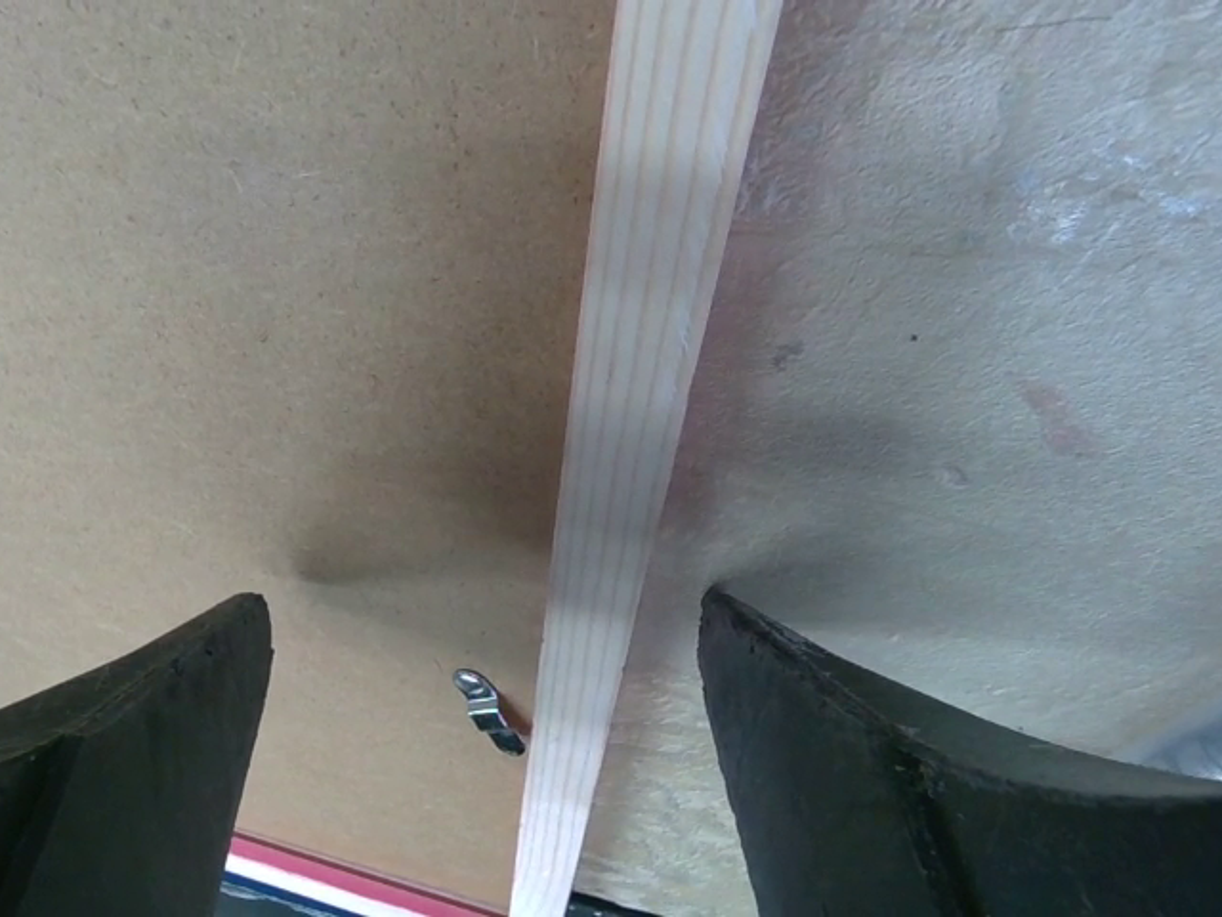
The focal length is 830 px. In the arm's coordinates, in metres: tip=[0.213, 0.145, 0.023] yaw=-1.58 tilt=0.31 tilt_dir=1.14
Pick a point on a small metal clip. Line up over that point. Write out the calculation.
Small metal clip: at (474, 686)
Where the gripper would land: (502, 565)
Offset right in the image ≈ -0.007 m
Offset up in the image ≈ -0.041 m
Image right, in the arm's axes = (cos(yaw), sin(yaw)) = (cos(-1.58), sin(-1.58)) = (-0.009, -1.000)
Image up, in the arm's axes = (-sin(yaw), cos(yaw)) = (1.000, -0.009)
Move = offset right × image right + offset up × image up = -0.007 × (-0.009, -1.000) + (-0.041) × (1.000, -0.009) = (-0.041, 0.007) m
Goal = tip + move = (0.213, 0.145) + (-0.041, 0.007) = (0.172, 0.152) m
Distance to move = √((-0.041)² + 0.007²) = 0.042 m
Lined up before the move (within 0.02 m)? 0.042 ≥ 0.02, so no
